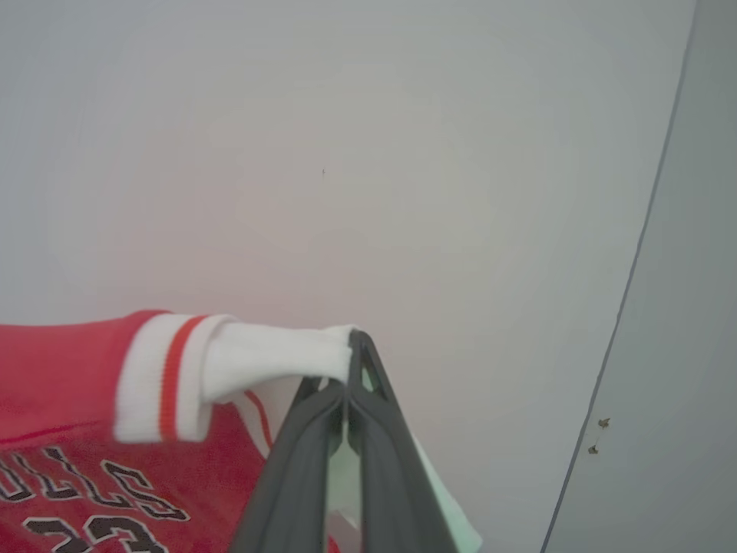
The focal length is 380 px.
Prompt: How far is the surface at x=303, y=51 located from the surface at x=259, y=109 (centimetres)?
Response: 5.8 centimeters

Prompt: How far is the surface at x=456, y=302 located from the surface at x=492, y=245 (centimetres)?
Response: 5.7 centimeters

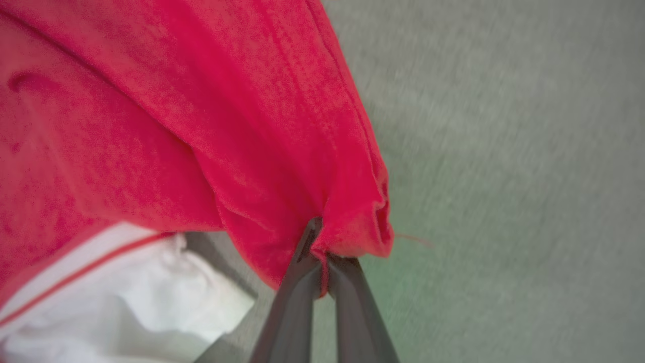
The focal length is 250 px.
Prompt: How far is the surface at x=113, y=100 located from the surface at x=372, y=28 (centimetres)?
Response: 11.4 centimeters

Prompt: How far is the surface at x=399, y=157 located from the surface at x=574, y=134 (centimetres)?
Response: 9.2 centimeters

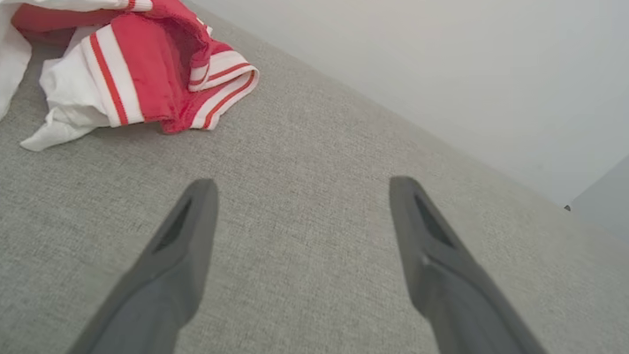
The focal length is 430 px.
Prompt: How far is the surface at x=58, y=67 located from the surface at x=201, y=85 (centimetres)?
Response: 9.5 centimeters

Prompt: How far is the surface at x=415, y=271 located from the surface at x=199, y=139 (centimetres)?
Response: 21.3 centimeters

